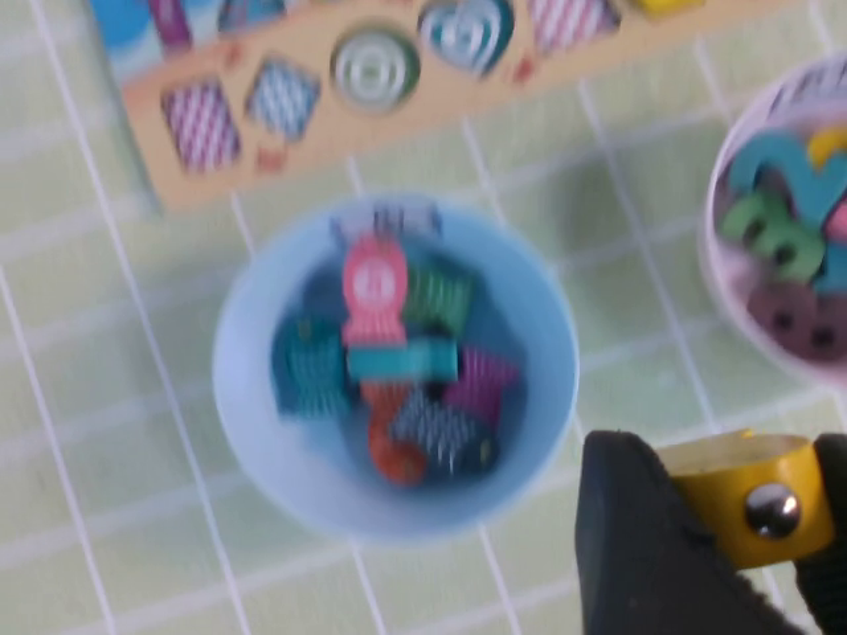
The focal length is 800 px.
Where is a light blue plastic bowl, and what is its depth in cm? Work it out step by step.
Location: (250, 398)
Endpoints: (213, 367), (577, 367)
Apparent size = 577 - 213 = 364 px
Actual size: about 11.8 cm
Distance from the camera = focal length * actual size / apparent size = 800 * 11.8 / 364 = 25.9 cm
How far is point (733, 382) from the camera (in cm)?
30.2
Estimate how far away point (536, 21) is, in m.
0.313
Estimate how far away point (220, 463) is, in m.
0.306
